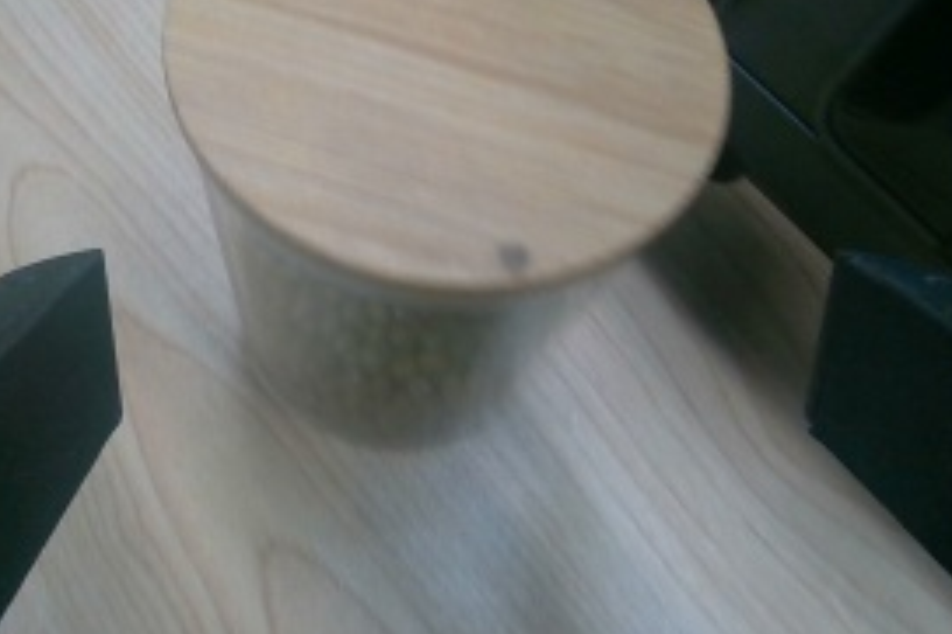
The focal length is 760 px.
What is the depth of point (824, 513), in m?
0.148
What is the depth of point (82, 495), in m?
0.142
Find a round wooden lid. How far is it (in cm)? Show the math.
Pixel: (442, 50)
Opposite edges: (166, 68), (726, 68)
Apparent size = 726 − 166 = 560 px
True size ≈ 6.8 cm
Distance from the camera = focal length × true size ÷ apparent size = 760 × 6.8 ÷ 560 = 9.2 cm
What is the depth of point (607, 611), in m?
0.137
